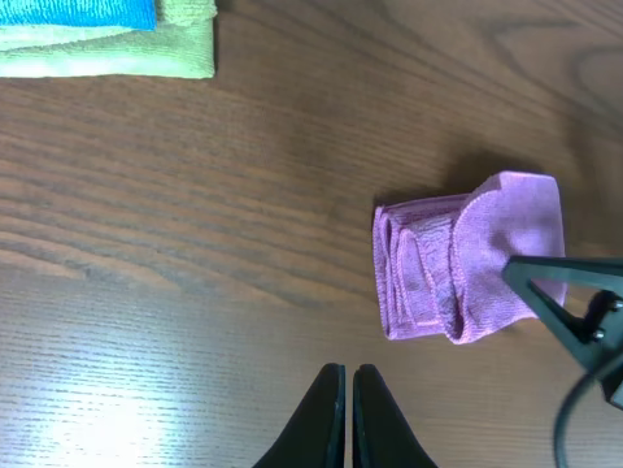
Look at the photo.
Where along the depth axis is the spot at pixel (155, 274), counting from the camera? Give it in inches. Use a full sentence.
From the viewpoint of this photo, the spot at pixel (155, 274) is 11.5 inches away.
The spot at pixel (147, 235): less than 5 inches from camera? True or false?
false
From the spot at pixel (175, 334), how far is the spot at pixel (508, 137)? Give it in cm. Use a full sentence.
The actual distance between the spot at pixel (175, 334) and the spot at pixel (508, 137) is close to 30.7 centimetres.
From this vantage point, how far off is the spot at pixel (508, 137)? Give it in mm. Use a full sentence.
From where the picture was taken, the spot at pixel (508, 137) is about 349 millimetres away.
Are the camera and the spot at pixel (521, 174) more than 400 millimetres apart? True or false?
false
